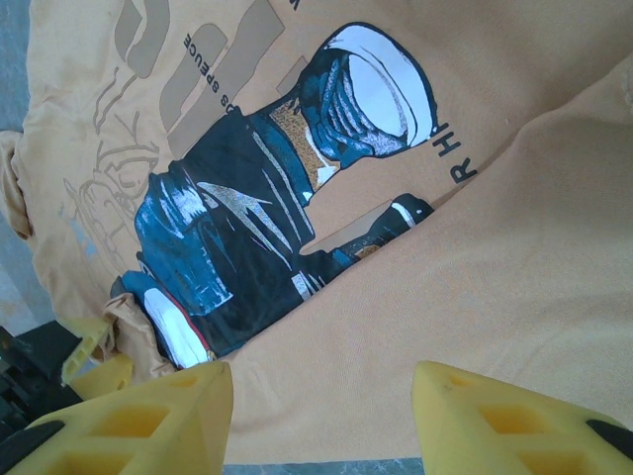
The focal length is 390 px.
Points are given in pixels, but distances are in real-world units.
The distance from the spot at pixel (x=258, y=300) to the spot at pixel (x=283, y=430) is 10.7 centimetres.
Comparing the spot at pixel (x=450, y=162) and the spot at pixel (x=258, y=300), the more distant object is the spot at pixel (x=258, y=300).
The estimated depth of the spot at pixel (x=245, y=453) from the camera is 32.0 centimetres.
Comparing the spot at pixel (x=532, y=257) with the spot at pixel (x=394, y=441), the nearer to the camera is the spot at pixel (x=532, y=257).
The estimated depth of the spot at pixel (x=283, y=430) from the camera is 26.6 centimetres.
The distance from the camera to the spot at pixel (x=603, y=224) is 11.0 centimetres.
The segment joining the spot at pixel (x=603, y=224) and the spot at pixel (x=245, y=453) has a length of 31.5 centimetres.
